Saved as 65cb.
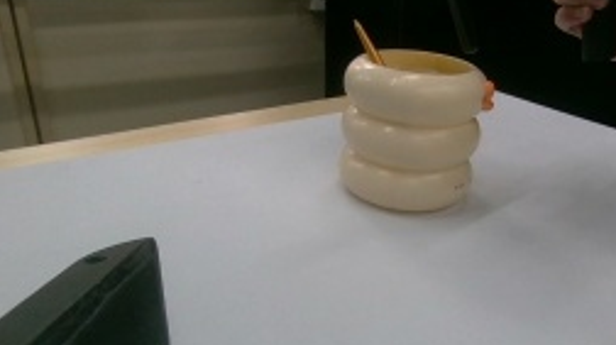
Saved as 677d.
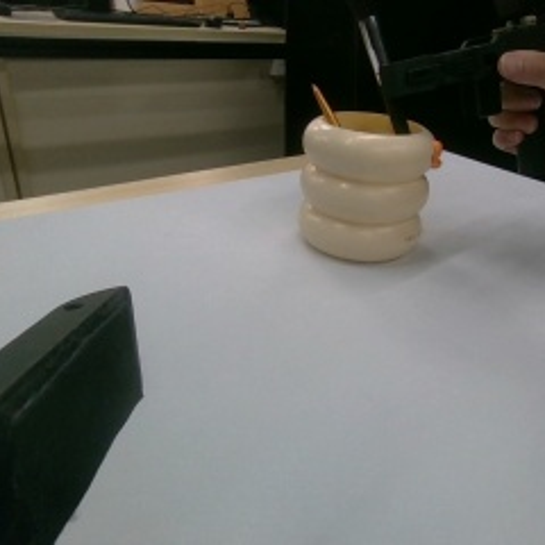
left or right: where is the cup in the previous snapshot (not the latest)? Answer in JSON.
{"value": "right"}
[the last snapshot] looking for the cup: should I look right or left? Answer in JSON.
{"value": "right"}
